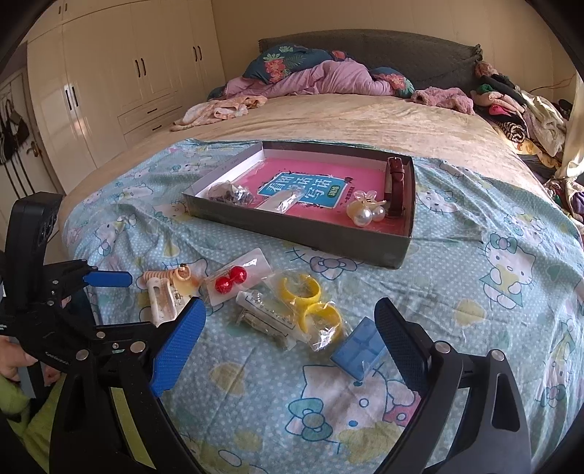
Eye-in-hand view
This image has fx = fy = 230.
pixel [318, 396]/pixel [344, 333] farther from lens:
Pixel [344, 333].
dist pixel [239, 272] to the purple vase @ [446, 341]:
Purple vase not visible.
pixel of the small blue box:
[360, 346]
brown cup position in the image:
Not visible.
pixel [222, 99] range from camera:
1262 millimeters.
